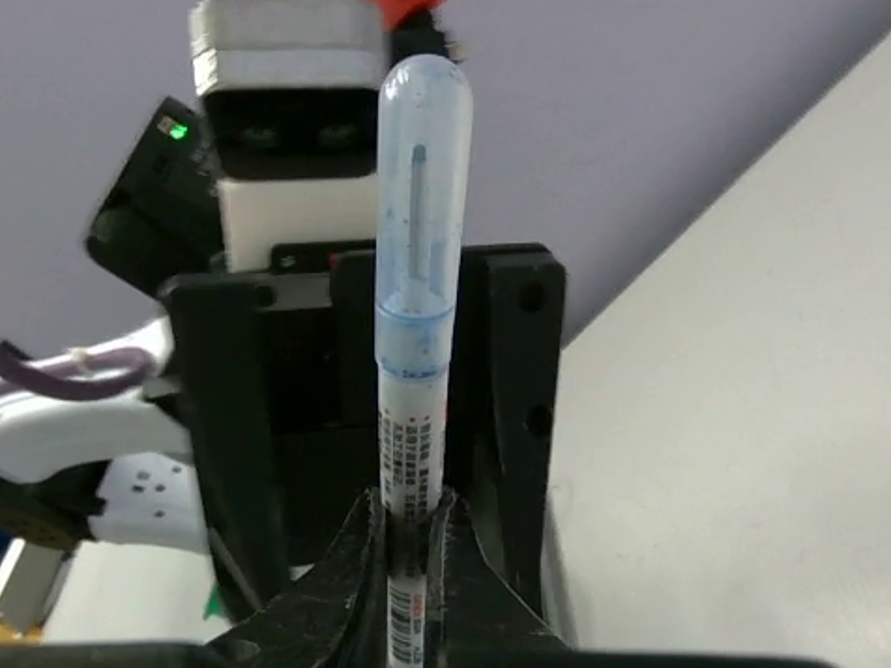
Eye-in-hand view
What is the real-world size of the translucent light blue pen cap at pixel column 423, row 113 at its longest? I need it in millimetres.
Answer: I'd put the translucent light blue pen cap at pixel column 423, row 113 at 44 mm.
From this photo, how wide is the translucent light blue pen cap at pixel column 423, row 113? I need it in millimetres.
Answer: I'd estimate 11 mm.
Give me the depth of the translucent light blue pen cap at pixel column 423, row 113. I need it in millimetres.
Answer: About 86 mm.
